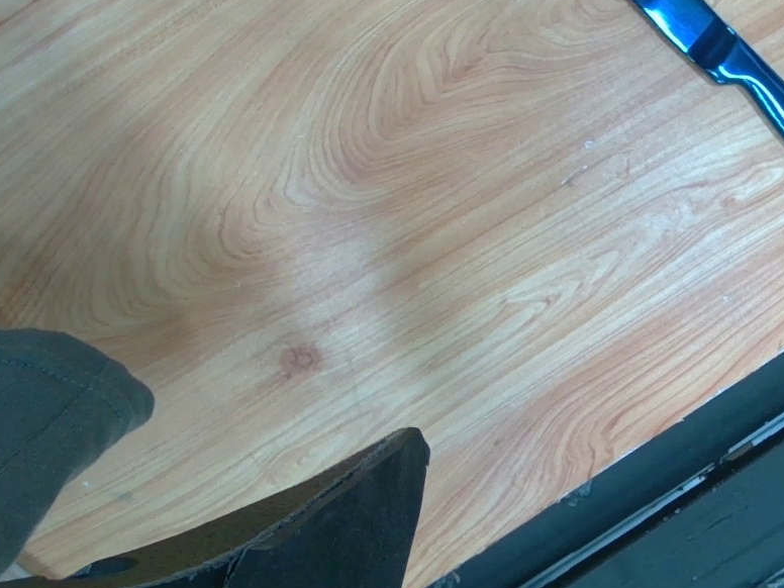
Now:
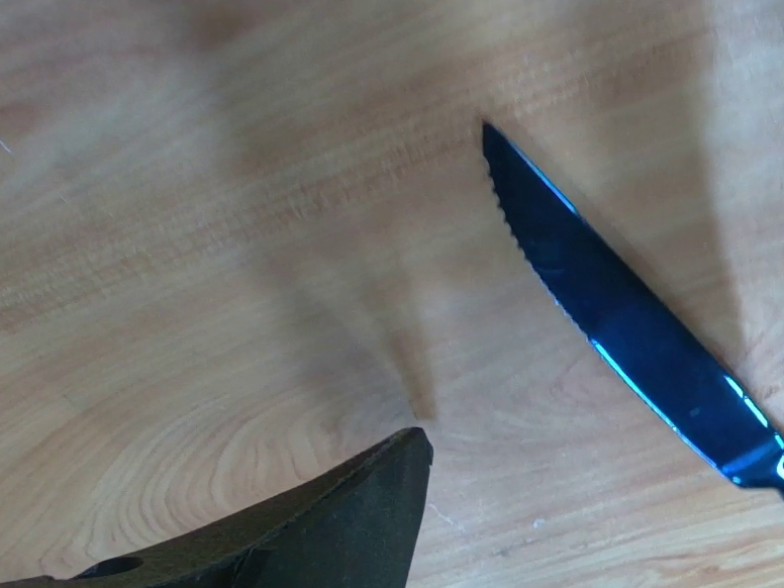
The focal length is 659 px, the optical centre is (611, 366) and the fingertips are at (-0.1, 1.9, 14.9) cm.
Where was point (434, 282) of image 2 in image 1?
out of view
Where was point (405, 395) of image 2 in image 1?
[486, 17]
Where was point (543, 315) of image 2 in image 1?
out of view
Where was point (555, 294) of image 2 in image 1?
out of view
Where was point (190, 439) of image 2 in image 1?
[356, 68]
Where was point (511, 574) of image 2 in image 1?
[578, 210]
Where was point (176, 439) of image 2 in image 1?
[348, 68]
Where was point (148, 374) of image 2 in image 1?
[335, 9]
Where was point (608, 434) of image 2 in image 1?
[618, 47]
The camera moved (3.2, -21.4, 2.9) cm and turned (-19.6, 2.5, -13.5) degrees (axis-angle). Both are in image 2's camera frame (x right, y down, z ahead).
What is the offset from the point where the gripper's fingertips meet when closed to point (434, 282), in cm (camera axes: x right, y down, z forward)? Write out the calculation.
In image 1: out of view, so can't triangulate
Estimated depth ≈ 13.3 cm
Right of the camera = (x − centre x) × depth / focal length = (434 − 611) × 13.3 / 659 = -3.6 cm
Down from the camera = (y − centre y) × depth / focal length = (282 − 366) × 13.3 / 659 = -1.7 cm
Offset = (right, down, depth) − fingertips = (-3.6, -1.7, 13.3) − (-0.1, 1.9, 14.9) = (-3.5, -3.6, -1.6) cm
Between the fingers? no
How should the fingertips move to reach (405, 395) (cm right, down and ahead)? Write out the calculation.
In image 1: (486, 17)
Lens distortion: small
Without the rotation = (486, 17) rotated by (19.6, -2.5, 13.5) degrees = (557, -390)
Shift in y = -390 − 395 = -785 px
Pixels from centre = -390 − 366 = -756 px
Depth = (focal length × move down − pixels from centre × move ahead) / shift = (659 × (-21.4) − (-756) × 2.9) / (-785) = (-14102.6 − (-2192.4)) / (-785) = -11910.2 / (-785) = 15.2 cm
Right of the camera = (x − centre x) × depth / focal length = (405 − 611) × 15.2 / 659 = -4.8 cm
Down from the camera = (y − centre y) × depth / focal length = (395 − 366) × 15.2 / 659 = 0.7 cm
Offset = (right, down, depth) − fingertips = (-4.8, 0.7, 15.2) − (-0.1, 1.9, 14.9) = (-4.7, -1.2, 0.3) cm
Between the fingers? maybe
